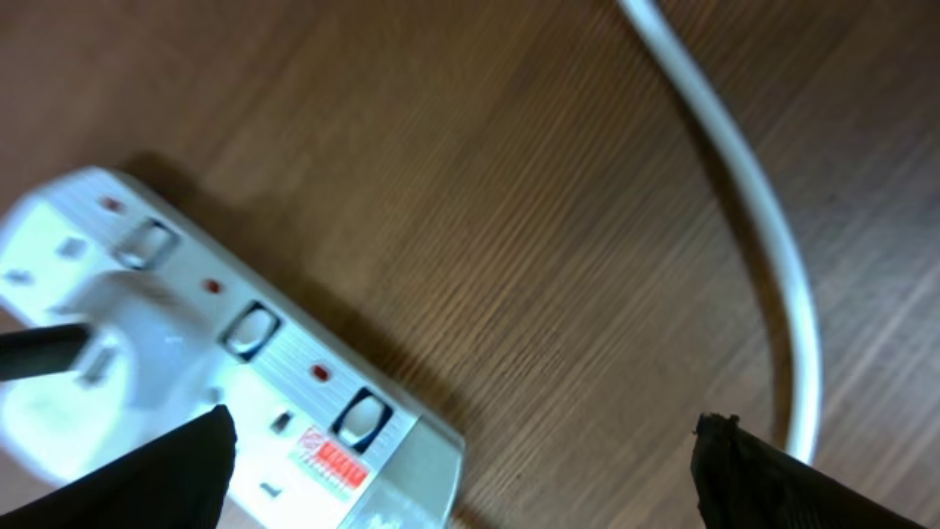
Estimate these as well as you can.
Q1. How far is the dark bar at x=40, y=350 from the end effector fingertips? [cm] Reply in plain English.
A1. About 12.8 cm straight-line.

